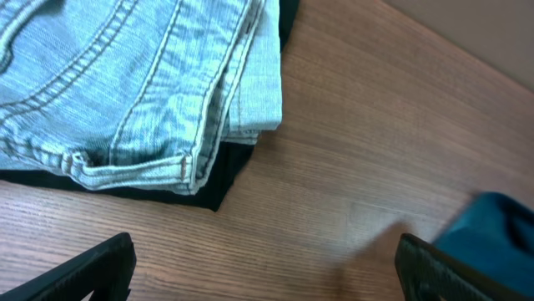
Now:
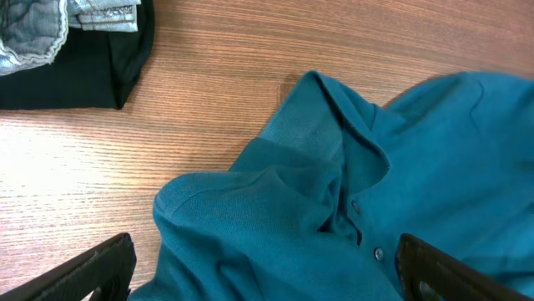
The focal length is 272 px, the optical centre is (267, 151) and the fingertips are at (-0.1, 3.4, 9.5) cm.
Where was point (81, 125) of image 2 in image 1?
[171, 218]
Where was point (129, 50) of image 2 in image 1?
[242, 159]
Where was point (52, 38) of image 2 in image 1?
[206, 159]
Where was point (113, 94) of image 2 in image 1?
[218, 197]
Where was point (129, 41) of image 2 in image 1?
[242, 151]
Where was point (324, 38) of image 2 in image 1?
[389, 164]
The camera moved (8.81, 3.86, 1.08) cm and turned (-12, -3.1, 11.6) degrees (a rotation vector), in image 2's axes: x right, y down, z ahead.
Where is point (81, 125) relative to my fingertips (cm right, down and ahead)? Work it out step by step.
In image 1: (171, 218)
Lens distortion: small
Corrected for the turn = (171, 218) rotated by (12, 3.1, -11.6) degrees = (199, 175)
Parallax in x = 199 − 81 = 118 px
Pixels from centre = 199 − 267 = -68 px
Depth = (focal length × move right − pixels from centre × move ahead) ÷ parallax = (272 × 8.81 − (-68) × 1.08) ÷ 118 = (2396.32 − (-73.44)) ÷ 118 = 2469.76 ÷ 118 = 20.9 cm
Right of the camera ≈ -14.5 cm
Down from the camera ≈ -2.0 cm
From the fingertips = (right, down, depth) − fingertips = (-14.5, -2.0, 20.9) − (-0.1, 3.4, 9.5) = (-14.4, -5.4, 11.4) cm
Is that point where the fingertips would close? no
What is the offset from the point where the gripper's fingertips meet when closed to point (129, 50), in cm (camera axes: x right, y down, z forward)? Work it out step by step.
In image 1: (242, 159)
Lens distortion: small
Corrected for the turn = (242, 159) rotated by (12, 3.1, -11.6) degrees = (253, 105)
Parallax in x = 253 − 129 = 124 px
Pixels from centre = 253 − 267 = -14 px
Depth = (focal length × move right − pixels from centre × move ahead) ÷ parallax = (272 × 8.81 − (-14) × 1.08) ÷ 124 = (2396.32 − (-15.12)) ÷ 124 = 2411.44 ÷ 124 = 19.4 cm
Right of the camera = (x − centre x) × depth ÷ focal length = (129 − 267) × 19.4 ÷ 272 = -9.8 cm
Down from the camera = (y − centre y) × depth ÷ focal length = (50 − 151) × 19.4 ÷ 272 = -7.2 cm
From the fingertips = (right, down, depth) − fingertips = (-9.8, -7.2, 19.4) − (-0.1, 3.4, 9.5) = (-9.7, -10.6, 9.9) cm
Is that point where the fingertips would close? no
